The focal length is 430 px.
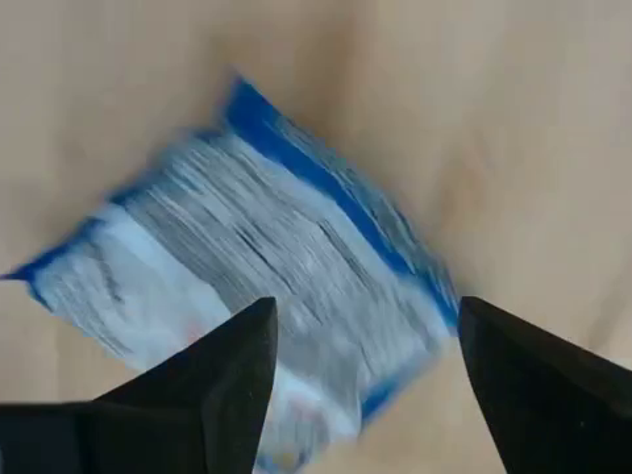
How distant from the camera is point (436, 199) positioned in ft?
0.508

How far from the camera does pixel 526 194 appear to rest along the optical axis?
153 millimetres

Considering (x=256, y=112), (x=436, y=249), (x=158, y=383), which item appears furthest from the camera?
(x=436, y=249)

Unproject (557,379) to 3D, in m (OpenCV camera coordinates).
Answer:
(0.039, 0.023, 0.066)

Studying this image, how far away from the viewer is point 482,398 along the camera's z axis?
91 millimetres

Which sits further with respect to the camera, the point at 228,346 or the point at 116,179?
the point at 116,179

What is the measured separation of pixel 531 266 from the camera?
16.3 cm

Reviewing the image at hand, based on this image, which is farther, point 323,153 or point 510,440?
point 323,153

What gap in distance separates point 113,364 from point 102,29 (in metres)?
0.131

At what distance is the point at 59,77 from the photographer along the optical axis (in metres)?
0.143

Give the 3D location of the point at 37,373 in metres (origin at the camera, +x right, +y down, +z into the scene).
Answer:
(-0.121, 0.059, 0.189)

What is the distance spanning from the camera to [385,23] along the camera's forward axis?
0.439ft

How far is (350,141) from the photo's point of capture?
148 mm

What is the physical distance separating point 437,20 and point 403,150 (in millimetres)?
42

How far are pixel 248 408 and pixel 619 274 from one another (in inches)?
6.22

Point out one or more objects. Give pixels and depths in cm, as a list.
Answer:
- blue-and-white Maruchan noodle packet (244,275): 15.6 cm

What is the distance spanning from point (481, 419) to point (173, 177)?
0.553 feet

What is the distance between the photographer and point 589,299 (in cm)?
16.8
